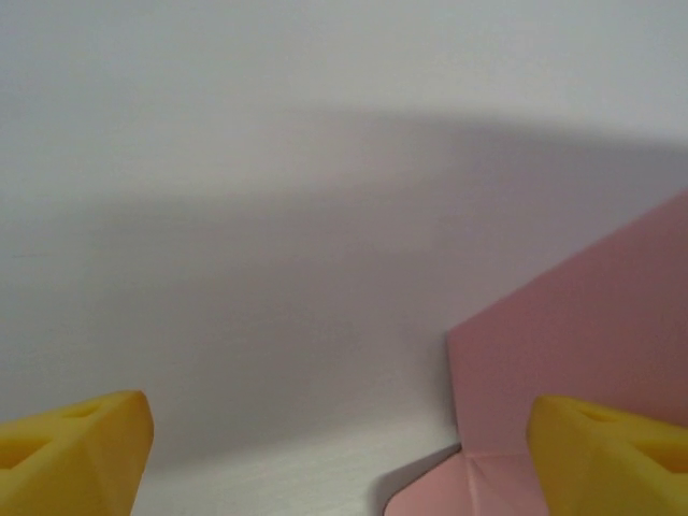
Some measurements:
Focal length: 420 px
Operator: Which is at less depth: the point at (656, 259) or the point at (367, 65)?
Robot: the point at (656, 259)
Operator: is the camera less than 350 millimetres away from the point at (397, 475)
Robot: yes
Operator: distance from the point at (334, 368) to the point at (472, 209)?
Robot: 87 millimetres
Operator: Tell me how far into the scene the point at (472, 209) sits, measured from the camera.
Robot: 176 millimetres
